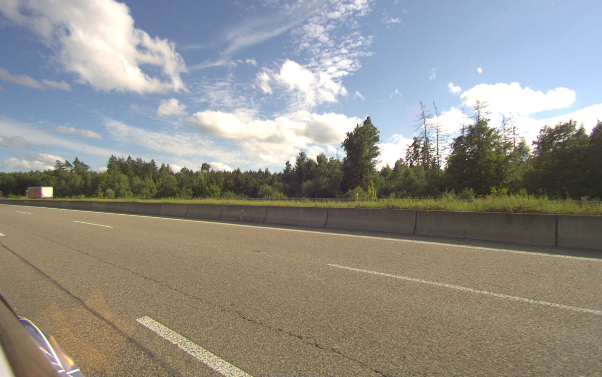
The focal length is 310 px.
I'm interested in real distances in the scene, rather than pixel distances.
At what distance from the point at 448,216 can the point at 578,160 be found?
58.7 m

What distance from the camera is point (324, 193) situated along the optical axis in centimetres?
7362

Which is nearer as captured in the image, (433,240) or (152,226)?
(433,240)

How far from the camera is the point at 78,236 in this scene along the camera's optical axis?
37.3 feet

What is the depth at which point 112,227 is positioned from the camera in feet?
46.8

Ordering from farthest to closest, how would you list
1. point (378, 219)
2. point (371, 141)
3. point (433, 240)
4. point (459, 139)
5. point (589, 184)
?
1. point (371, 141)
2. point (459, 139)
3. point (589, 184)
4. point (378, 219)
5. point (433, 240)

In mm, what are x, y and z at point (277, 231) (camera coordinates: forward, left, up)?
(11768, 707, -1600)

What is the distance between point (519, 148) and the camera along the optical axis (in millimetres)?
63109

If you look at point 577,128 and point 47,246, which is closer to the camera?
point 47,246

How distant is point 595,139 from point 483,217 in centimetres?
7105

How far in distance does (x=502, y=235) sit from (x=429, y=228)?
6.25 feet

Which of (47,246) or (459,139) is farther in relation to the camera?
(459,139)

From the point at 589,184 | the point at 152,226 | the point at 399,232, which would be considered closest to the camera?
the point at 399,232

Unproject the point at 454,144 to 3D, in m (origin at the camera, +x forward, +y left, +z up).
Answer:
(62.44, -31.59, 8.26)

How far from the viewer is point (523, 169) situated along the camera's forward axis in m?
63.6

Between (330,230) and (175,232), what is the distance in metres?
5.90

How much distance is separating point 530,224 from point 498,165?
201 feet

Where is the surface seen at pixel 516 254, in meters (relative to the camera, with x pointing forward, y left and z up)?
(6.77, -4.76, -1.40)

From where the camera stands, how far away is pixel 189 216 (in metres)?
18.7

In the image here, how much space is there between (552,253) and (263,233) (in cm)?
790

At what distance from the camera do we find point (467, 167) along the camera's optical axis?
60283 millimetres

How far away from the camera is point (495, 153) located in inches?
2322

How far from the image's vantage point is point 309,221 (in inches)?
505
